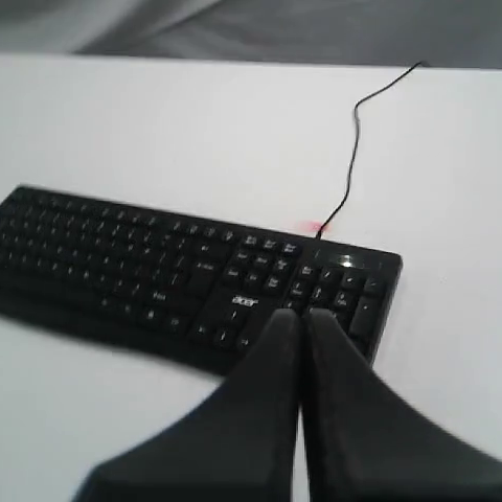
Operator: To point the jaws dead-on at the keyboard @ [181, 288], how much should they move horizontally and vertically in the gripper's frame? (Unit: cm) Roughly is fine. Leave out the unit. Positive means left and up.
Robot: [10, -13]
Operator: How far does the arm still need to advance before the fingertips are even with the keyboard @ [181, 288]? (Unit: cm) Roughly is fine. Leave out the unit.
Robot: 30
